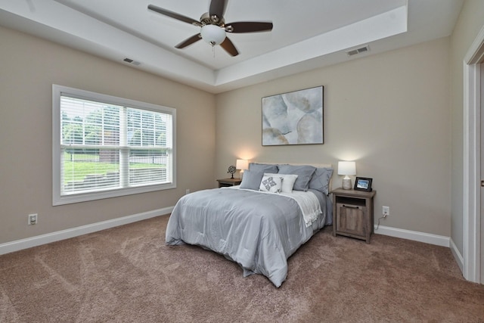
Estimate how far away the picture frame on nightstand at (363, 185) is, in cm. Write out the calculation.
Opposite edges: (354, 184), (371, 184)
Real size: about 26.3 cm
Size in the image = 371 - 354 = 17 px
Focal length: about 220 px
Distance = focal length * real size / size in the image = 220 * 26.3 / 17 = 340.4 cm
